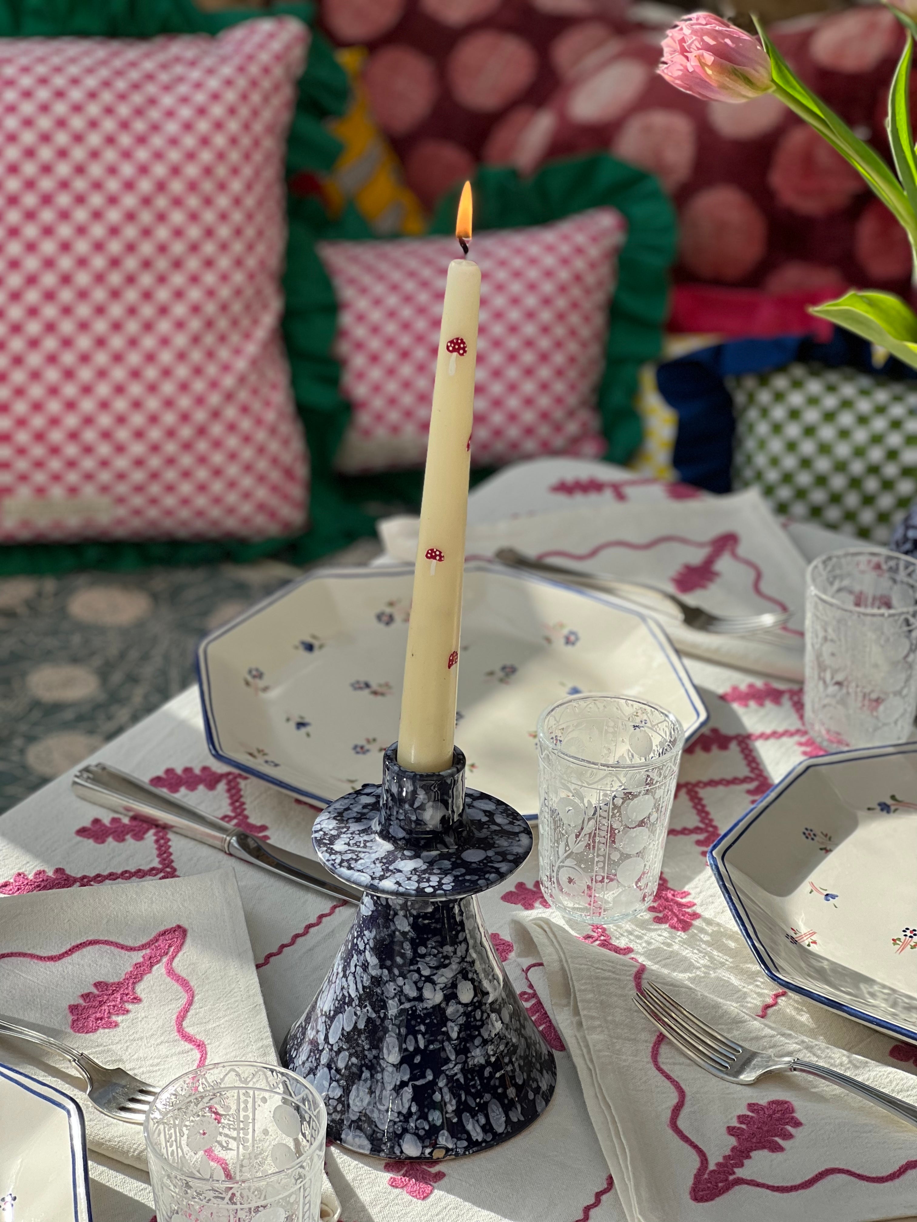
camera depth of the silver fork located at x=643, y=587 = 113.6 cm
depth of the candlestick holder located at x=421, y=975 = 75.8 cm
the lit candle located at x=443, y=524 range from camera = 70.5 cm
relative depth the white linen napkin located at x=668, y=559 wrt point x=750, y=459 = -41.2 cm
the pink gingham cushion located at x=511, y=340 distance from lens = 167.6 cm
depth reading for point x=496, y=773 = 98.5 cm
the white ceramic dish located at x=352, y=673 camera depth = 106.9 cm
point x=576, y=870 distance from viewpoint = 87.2 cm
